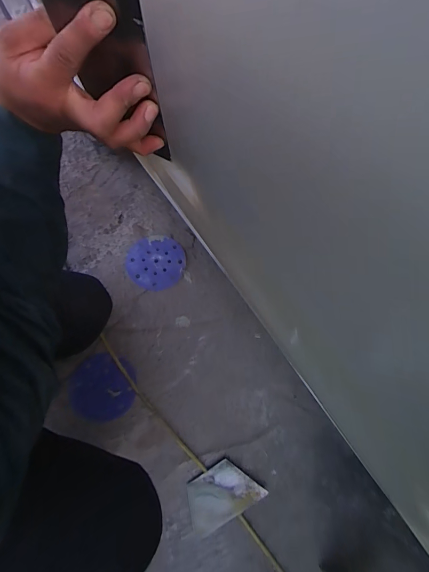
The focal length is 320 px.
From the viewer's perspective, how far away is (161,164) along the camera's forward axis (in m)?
0.393

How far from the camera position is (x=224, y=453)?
0.705m

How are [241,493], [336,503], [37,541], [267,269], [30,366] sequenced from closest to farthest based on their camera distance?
[30,366]
[37,541]
[267,269]
[241,493]
[336,503]

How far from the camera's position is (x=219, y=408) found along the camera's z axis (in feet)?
2.393

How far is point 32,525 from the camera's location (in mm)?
391

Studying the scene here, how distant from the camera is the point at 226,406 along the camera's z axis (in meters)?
0.731

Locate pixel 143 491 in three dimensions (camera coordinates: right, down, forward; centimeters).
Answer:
(-8.8, 25.6, 40.4)

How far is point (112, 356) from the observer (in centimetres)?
73.8

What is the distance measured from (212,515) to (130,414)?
0.261m

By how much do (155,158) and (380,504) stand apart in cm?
87.2

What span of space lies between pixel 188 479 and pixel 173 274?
0.451 meters

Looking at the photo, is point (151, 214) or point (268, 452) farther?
point (151, 214)

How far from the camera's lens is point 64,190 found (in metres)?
0.862

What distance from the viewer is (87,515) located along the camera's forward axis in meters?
0.405

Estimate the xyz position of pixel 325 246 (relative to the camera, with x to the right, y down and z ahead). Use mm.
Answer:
(192, -68, 561)

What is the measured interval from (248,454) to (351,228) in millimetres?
520

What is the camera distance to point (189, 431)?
0.702 meters

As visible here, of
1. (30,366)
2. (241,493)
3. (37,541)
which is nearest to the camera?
(30,366)

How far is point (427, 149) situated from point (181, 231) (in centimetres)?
53.8

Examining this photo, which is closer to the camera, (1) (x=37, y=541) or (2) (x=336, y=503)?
(1) (x=37, y=541)

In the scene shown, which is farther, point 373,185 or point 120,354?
point 120,354

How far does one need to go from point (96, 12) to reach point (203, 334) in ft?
2.089

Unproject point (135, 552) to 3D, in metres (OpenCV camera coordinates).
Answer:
(-0.088, 0.299, 0.363)
